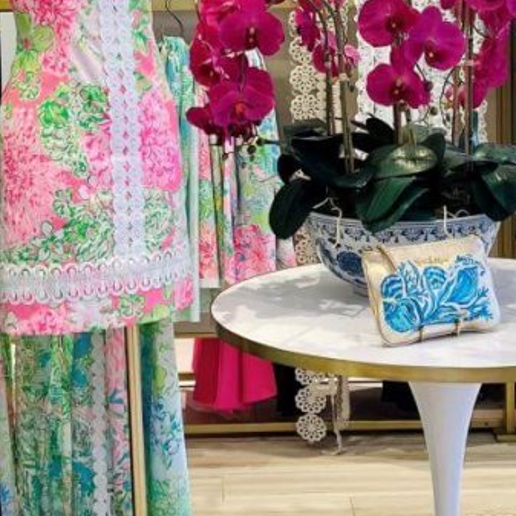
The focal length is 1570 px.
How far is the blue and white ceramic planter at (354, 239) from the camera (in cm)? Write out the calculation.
Opposite edges: (299, 231), (497, 233)
Physical size ≈ 30.1 cm
Size in the image = √((497 - 299)² + (233 - 231)²) = 198 px
Depth = focal length · physical size / size in the image = 1570 · 30.1 / 198 = 238.7 cm
